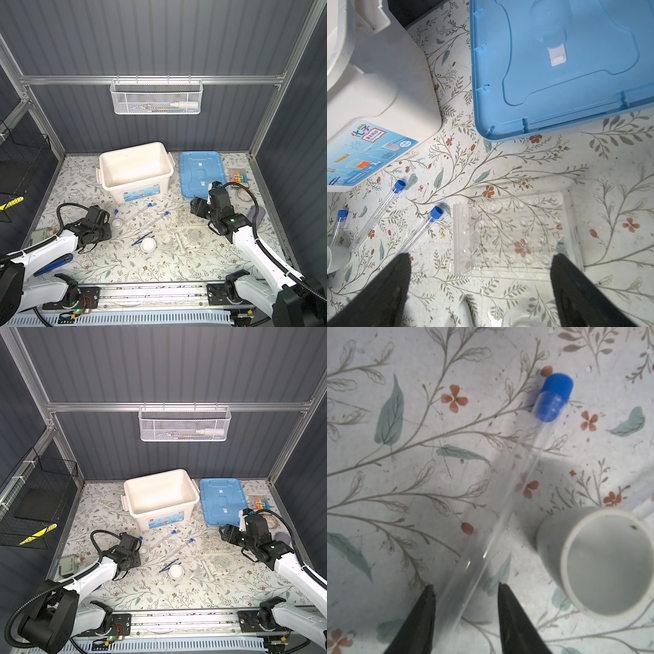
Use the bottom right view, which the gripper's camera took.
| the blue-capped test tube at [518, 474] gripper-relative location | Right 1.3 inches, up 1.8 inches, forward 1.6 inches |
